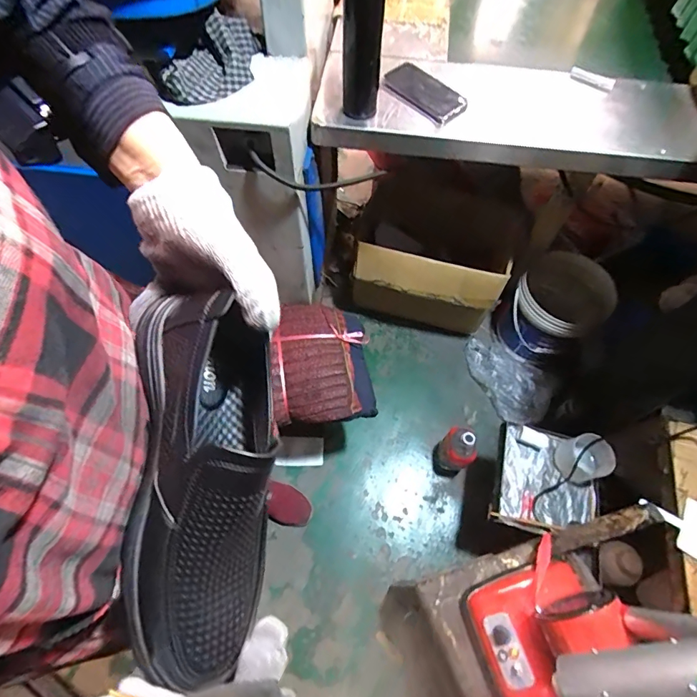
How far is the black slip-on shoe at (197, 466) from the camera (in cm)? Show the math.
Edge pixels: (212, 292), (192, 692)
Real size across the view: about 27.1 cm
Apparent size = sqrt((212 - 192)^2 + (692 - 292)^2) = 400 px
Focal length: about 420 px
Distance from the camera = focal length * real size / apparent size = 420 * 27.1 / 400 = 28.5 cm
